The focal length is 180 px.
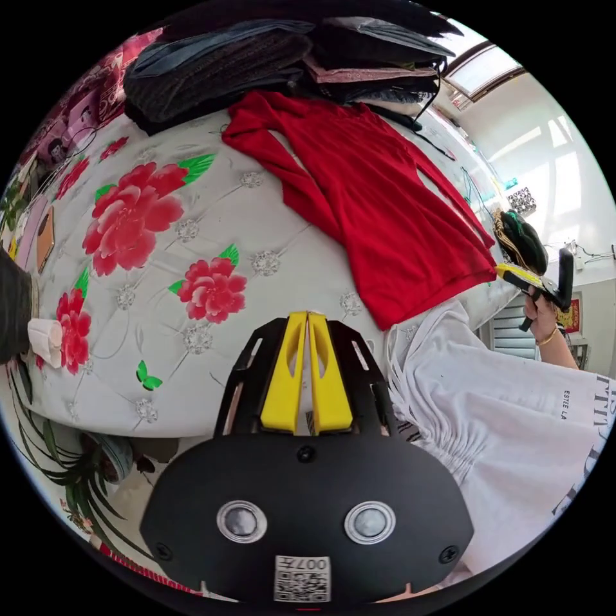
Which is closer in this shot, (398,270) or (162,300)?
(162,300)

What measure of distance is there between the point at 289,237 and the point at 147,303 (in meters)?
0.204

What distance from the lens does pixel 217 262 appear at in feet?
0.665

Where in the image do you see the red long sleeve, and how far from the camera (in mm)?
[379,192], 277 mm

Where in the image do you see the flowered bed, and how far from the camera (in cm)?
(192, 212), 19.8 cm

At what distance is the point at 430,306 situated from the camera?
0.274m

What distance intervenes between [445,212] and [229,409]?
1.593 feet

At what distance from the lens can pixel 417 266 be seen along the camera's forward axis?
0.284 meters

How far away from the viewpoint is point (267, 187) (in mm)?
231

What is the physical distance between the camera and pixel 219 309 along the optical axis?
0.195 m

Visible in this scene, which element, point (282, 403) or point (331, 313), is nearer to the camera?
point (282, 403)

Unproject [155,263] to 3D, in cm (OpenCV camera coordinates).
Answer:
(-19.5, -5.8, 17.9)

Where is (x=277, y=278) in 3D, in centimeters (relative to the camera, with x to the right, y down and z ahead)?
(-3.8, -3.7, 22.0)

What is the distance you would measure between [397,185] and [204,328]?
41.7cm

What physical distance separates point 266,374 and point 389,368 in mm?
224

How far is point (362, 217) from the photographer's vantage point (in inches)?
10.30

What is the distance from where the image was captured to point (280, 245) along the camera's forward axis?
227 millimetres

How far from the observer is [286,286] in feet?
0.729
